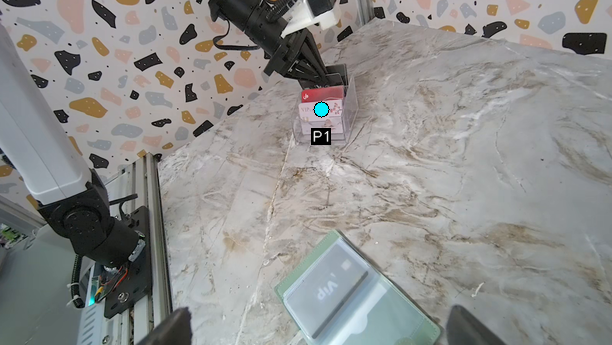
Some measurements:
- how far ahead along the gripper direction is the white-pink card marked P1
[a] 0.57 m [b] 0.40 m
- b
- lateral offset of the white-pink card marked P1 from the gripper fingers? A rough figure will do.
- right: 0.01 m
